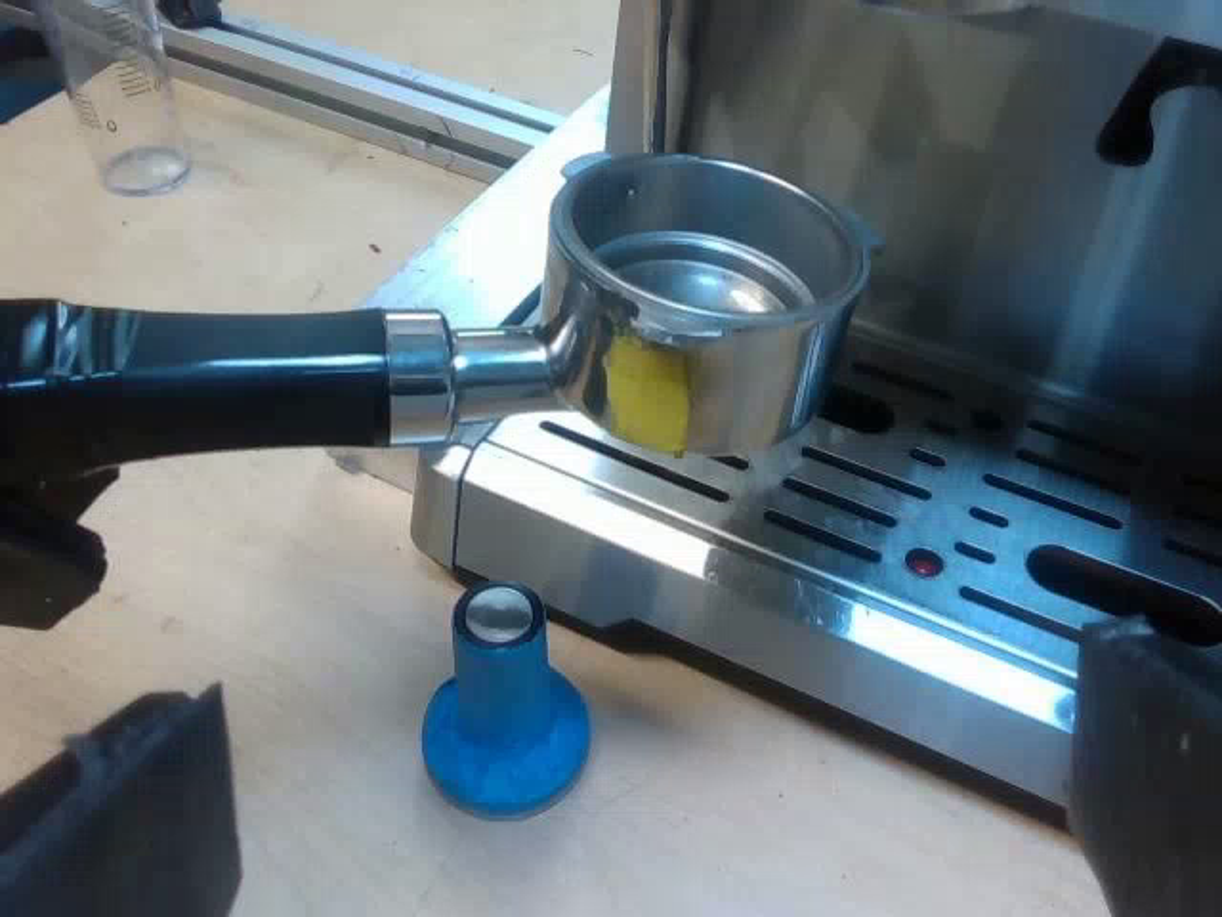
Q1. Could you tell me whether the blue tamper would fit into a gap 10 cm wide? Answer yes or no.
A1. Yes

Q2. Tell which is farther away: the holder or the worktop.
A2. worktop

